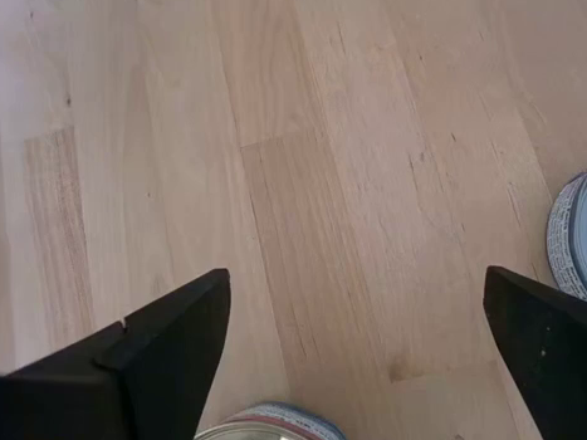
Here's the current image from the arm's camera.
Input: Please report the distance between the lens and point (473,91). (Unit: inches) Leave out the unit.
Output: 8
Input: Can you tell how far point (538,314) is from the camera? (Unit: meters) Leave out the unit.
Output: 0.08
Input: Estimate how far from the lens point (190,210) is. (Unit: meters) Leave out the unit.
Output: 0.22
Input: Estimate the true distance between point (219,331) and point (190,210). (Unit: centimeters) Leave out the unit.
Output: 13
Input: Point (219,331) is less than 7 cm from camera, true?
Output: no
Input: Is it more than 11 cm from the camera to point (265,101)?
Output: yes
